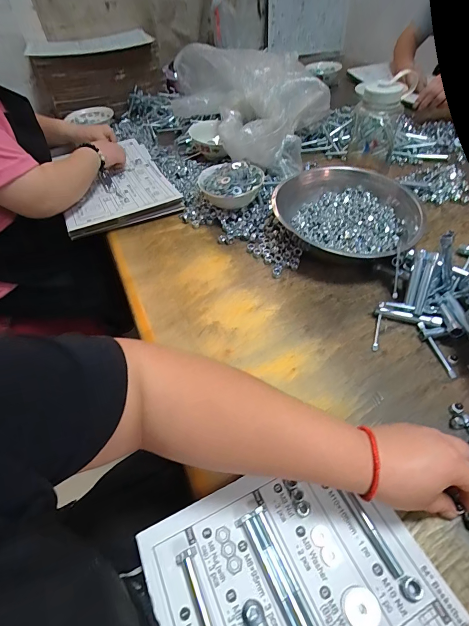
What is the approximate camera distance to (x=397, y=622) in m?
0.28

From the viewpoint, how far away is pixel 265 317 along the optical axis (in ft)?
1.73

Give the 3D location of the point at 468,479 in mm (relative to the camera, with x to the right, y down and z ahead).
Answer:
(205, 146, 295)

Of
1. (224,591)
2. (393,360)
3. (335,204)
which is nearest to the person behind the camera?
(224,591)

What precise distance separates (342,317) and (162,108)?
93.7 cm

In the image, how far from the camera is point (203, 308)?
54.7cm

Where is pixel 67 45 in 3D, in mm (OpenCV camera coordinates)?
(-511, -819, 1030)

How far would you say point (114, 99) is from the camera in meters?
1.24

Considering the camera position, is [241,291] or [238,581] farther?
[241,291]

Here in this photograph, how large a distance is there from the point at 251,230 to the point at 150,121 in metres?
0.67

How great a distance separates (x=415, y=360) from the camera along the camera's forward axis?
454mm

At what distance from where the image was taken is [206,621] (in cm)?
29.4

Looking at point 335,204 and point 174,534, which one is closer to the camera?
point 174,534

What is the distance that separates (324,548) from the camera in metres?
0.32

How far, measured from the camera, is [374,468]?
288 millimetres

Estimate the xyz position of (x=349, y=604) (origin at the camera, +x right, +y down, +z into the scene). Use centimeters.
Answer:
(10.0, 25.3, 29.3)

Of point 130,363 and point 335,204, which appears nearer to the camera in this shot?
point 130,363

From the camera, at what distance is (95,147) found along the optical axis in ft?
2.54

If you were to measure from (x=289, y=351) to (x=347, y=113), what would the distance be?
76.3cm

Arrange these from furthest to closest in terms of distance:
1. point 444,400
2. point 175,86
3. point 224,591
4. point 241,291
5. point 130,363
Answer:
point 175,86 > point 241,291 > point 444,400 > point 224,591 > point 130,363

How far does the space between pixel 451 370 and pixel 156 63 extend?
130.3 centimetres

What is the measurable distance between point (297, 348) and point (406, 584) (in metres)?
0.27

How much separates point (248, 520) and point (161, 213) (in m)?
0.60
